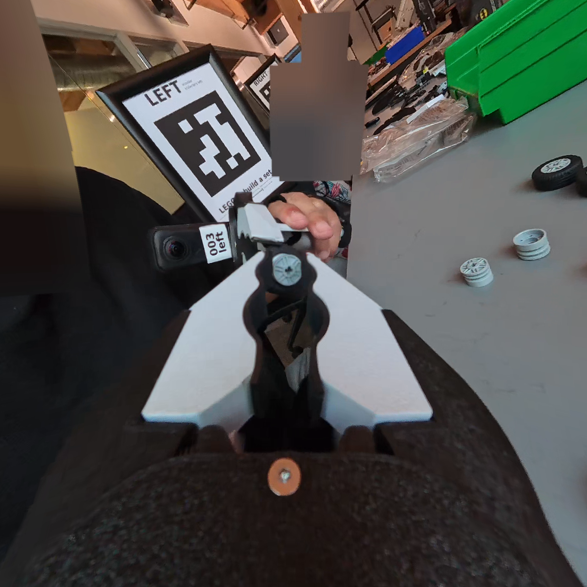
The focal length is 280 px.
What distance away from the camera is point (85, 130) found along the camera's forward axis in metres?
1.957

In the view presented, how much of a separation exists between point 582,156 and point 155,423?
14.14 inches

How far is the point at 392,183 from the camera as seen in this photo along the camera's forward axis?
45.9cm

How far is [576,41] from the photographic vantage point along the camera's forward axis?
0.296 meters

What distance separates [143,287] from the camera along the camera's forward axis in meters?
0.319

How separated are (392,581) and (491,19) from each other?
0.676 m

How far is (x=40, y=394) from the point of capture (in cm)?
22.1

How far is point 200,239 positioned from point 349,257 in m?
0.188

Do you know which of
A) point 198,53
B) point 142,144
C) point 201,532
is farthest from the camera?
point 198,53

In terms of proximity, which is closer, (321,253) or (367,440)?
(367,440)

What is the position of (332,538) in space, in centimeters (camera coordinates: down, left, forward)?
(3.7, -0.6, 4.4)

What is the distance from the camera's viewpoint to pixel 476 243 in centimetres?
24.3

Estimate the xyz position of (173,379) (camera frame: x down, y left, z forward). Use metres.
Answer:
(0.022, 0.031, 0.072)

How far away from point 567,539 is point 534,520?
9.8 centimetres

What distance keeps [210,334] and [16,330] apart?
249 mm

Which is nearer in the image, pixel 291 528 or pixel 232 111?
pixel 291 528

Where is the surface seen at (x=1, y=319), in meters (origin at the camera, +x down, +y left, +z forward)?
(0.020, 0.238, 0.226)

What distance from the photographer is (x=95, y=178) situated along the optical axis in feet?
1.096

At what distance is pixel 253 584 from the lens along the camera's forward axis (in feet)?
0.132

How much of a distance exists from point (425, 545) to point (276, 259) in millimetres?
112

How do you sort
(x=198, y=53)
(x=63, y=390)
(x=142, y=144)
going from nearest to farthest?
1. (x=63, y=390)
2. (x=142, y=144)
3. (x=198, y=53)

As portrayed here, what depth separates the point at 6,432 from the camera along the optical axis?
0.201m

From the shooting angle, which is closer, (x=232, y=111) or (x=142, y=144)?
(x=142, y=144)
